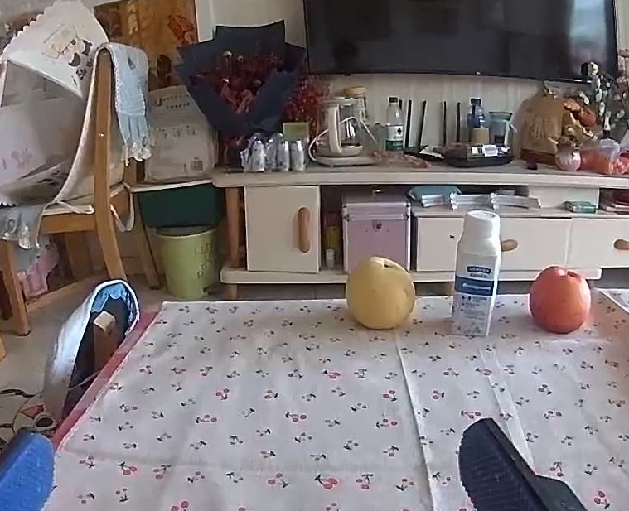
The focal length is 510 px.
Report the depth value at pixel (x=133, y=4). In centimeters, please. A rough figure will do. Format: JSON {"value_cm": 170}
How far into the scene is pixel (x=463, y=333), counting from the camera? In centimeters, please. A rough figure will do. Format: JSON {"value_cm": 56}
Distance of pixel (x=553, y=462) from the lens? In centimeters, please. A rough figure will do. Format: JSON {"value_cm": 35}
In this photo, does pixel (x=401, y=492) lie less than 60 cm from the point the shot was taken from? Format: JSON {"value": true}
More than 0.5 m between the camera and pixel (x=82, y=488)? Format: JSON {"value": false}
